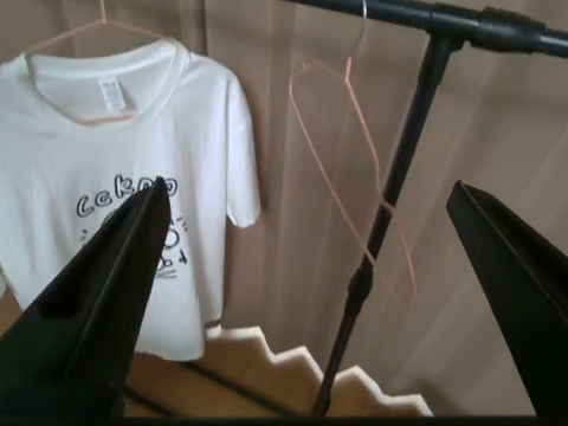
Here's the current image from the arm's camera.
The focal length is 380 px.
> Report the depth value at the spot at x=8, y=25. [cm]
About 96.6 cm from the camera.
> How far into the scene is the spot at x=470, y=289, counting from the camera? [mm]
Approximately 856 mm.
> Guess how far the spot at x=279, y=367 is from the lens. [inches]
It's about 53.2 in away.
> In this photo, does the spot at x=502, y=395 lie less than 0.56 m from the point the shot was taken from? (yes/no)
no
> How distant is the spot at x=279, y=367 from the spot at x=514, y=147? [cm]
Straight line: 104.7 cm.
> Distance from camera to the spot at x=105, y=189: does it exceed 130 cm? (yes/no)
no
